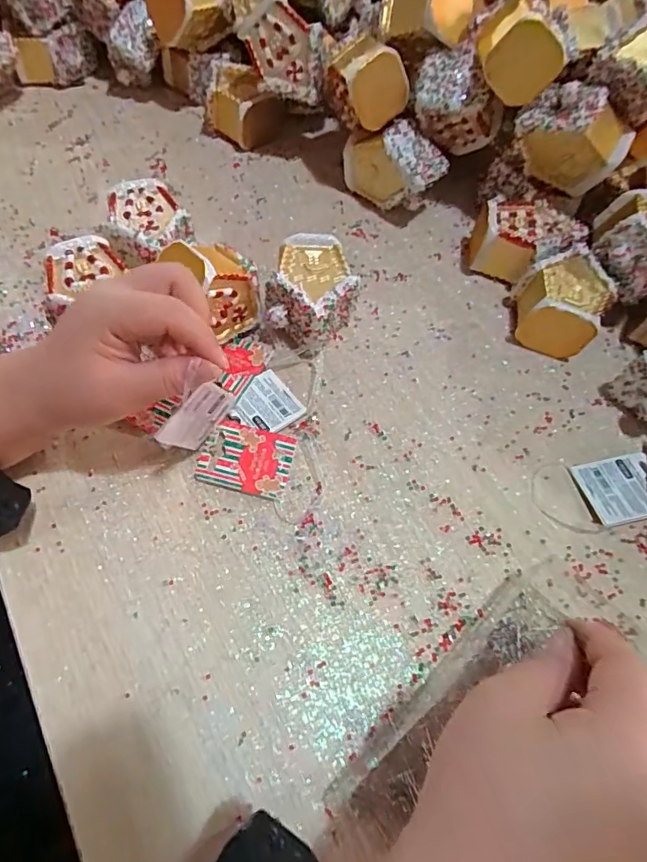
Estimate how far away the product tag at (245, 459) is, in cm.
32.8
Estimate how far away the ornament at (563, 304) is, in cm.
39.0
